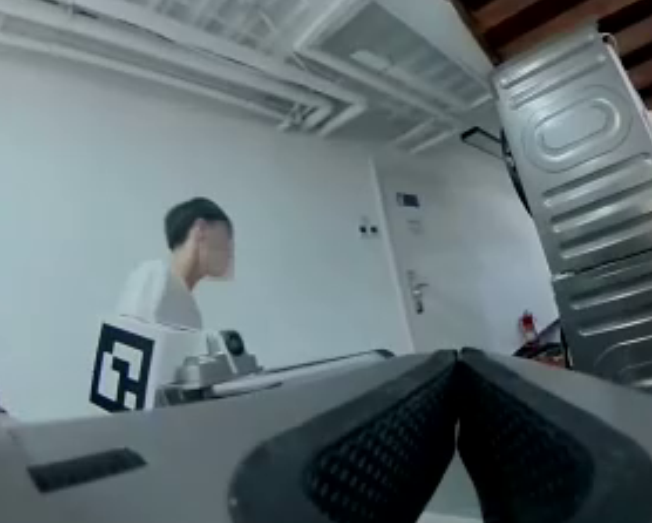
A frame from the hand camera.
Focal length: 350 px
- the spot at [521, 144] camera distance: 1.04 m.
- viewer distance to the spot at [381, 191]: 2.80 m.
- d(the spot at [198, 174], the spot at [521, 144]): 1.64 m.
- the spot at [404, 62] z-depth: 2.22 m.
- more remote of the spot at [463, 324] and the spot at [296, 296]: The spot at [463, 324].
- distance from the spot at [296, 296] to the spot at [404, 62]: 1.73 m.
